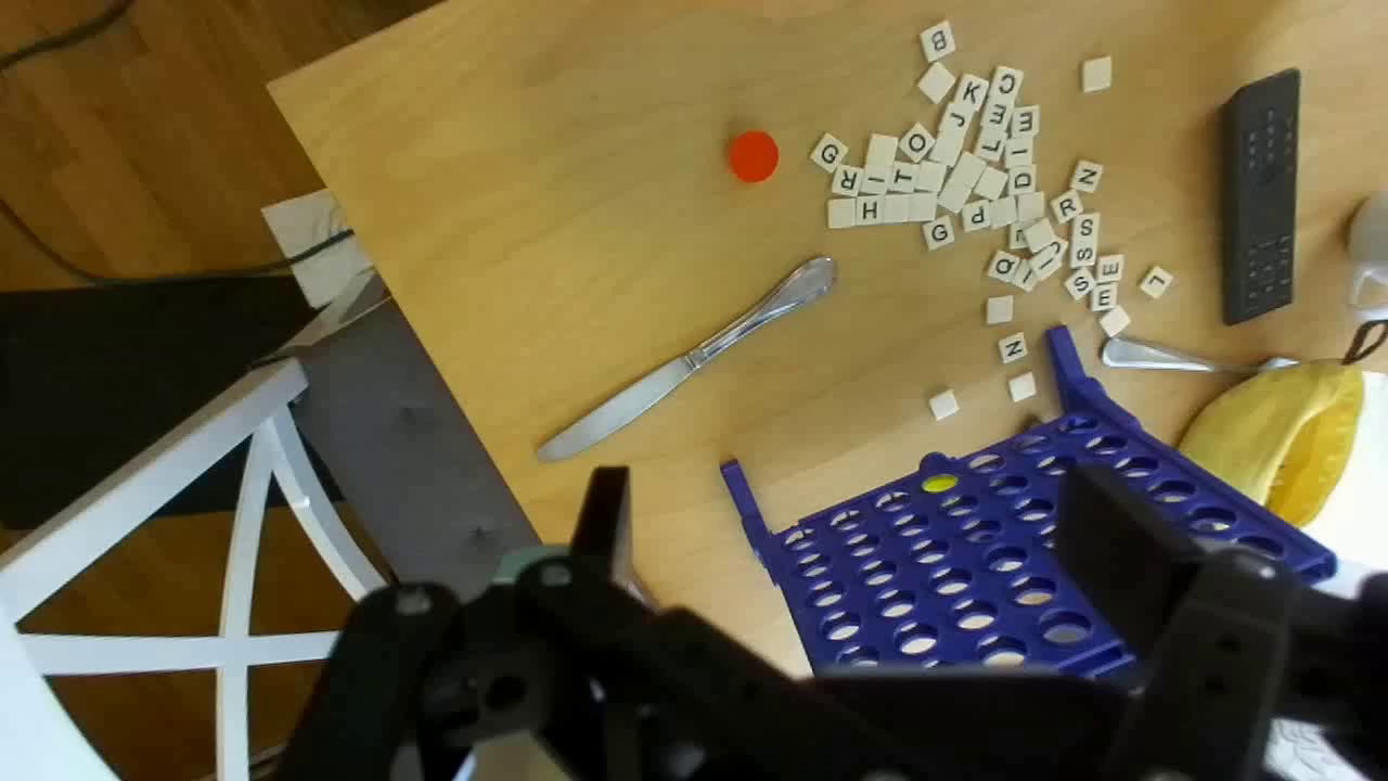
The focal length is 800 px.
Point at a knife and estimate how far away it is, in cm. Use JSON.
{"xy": [695, 359], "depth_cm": 56.0}
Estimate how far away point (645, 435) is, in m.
0.585
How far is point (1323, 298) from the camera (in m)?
0.619
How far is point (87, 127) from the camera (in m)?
1.191
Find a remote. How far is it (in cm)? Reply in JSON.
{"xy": [1261, 195], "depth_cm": 55.7}
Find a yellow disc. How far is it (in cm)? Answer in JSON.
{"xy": [939, 484], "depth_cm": 55.7}
